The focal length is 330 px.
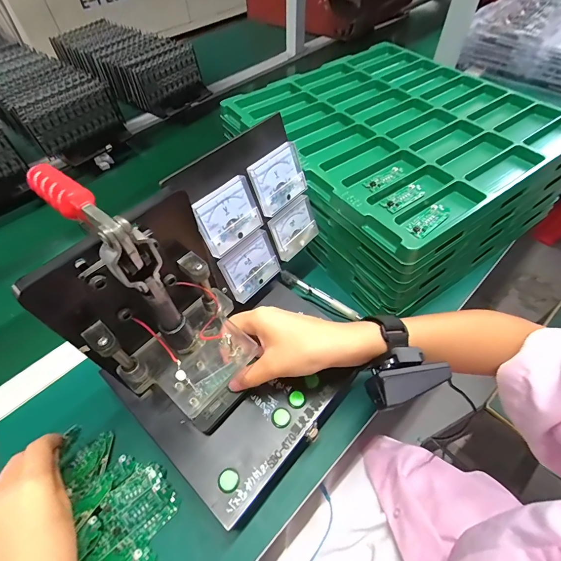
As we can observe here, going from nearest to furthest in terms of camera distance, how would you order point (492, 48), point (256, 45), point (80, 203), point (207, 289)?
1. point (80, 203)
2. point (207, 289)
3. point (492, 48)
4. point (256, 45)

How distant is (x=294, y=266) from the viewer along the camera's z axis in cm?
53.4

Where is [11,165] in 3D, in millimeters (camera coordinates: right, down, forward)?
(-487, -208, 590)

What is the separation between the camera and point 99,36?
829mm

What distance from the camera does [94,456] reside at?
1.115 ft

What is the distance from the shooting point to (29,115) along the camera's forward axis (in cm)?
59.6

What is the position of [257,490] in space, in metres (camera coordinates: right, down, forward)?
(-0.020, 0.184, 0.285)

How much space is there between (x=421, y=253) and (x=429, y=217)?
0.059 meters

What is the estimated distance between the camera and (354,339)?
0.297m

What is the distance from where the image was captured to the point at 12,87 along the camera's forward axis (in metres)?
0.666

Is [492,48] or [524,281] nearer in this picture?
[492,48]

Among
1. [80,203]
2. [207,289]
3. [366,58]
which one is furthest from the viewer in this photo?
[366,58]

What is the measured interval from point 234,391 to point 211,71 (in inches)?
50.61

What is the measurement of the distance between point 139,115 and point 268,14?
0.583 meters

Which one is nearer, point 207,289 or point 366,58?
point 207,289

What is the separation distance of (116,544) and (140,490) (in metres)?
0.045

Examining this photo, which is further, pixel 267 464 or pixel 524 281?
pixel 524 281

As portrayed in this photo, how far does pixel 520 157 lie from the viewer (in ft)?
1.381

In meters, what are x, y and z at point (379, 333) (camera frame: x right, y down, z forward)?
(0.089, 0.048, 0.294)

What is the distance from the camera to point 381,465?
1.550ft

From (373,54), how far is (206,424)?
0.743m

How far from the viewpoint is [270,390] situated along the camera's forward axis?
0.335 meters

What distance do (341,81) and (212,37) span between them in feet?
2.554
